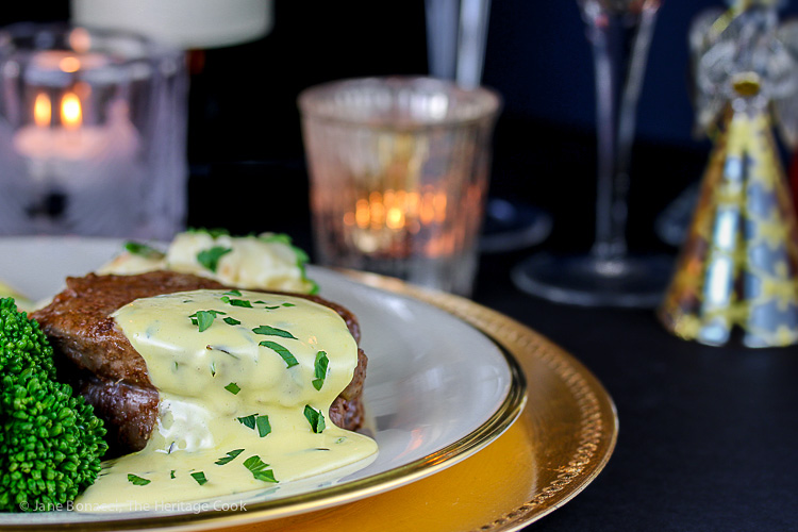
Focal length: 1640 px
**Question:** What's the distance to the sauce pooling on plate near (233, 397) from the camera position, in cm?
**Answer:** about 44.0 cm

**Question:** the sliced steak piece near (127, 367) vs the wine glass base near (595, 279), which is further away
**Answer:** the wine glass base

**Question:** Range to the glass votive holder near (399, 176), in cm?
**Answer:** about 61.0 cm

**Question:** How far into the scene is the white candle near (78, 147), counting from the camera, in cm?
**Answer:** about 62.6 cm

**Question:** The spot at pixel (652, 349) is how far from the camera, in cm?
**Answer:** about 58.8 cm

**Question:** Estimate the distance from the camera to the spot at pixel (144, 417). Report lengths in cm.
**Answer:** about 44.5 cm

**Question:** What distance separates the spot at pixel (209, 179) from the camera, in cm?
**Answer:** about 74.8 cm

**Question:** How far into the scene is the spot at pixel (271, 104), counting from the camera, in cm?
**Answer:** about 84.5 cm

